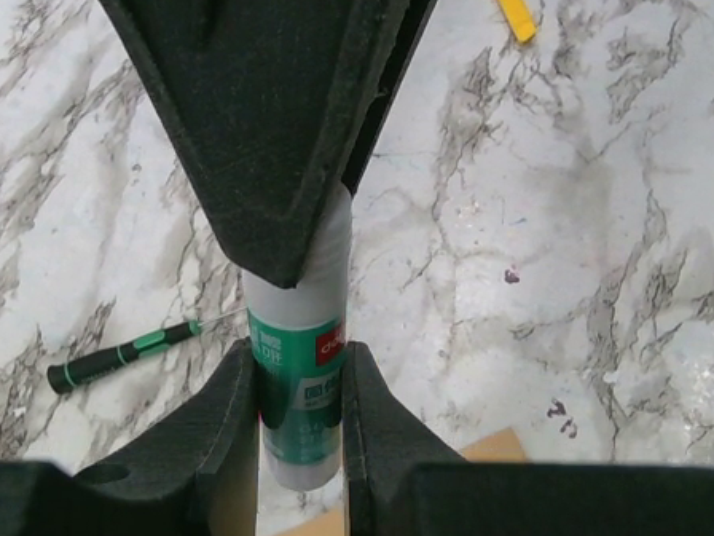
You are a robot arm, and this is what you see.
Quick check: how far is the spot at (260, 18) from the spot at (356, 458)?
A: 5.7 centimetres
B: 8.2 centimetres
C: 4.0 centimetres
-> A
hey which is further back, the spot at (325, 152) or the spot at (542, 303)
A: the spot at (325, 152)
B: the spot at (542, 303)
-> B
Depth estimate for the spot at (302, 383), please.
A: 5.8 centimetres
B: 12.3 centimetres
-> B
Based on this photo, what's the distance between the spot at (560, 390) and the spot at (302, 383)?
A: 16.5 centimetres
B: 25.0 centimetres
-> B
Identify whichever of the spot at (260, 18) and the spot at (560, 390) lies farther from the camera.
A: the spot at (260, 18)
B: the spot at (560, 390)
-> B
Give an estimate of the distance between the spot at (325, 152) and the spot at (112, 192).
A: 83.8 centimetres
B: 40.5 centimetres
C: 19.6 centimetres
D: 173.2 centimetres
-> B
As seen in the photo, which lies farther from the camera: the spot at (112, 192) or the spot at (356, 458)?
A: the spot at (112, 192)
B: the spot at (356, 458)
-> A
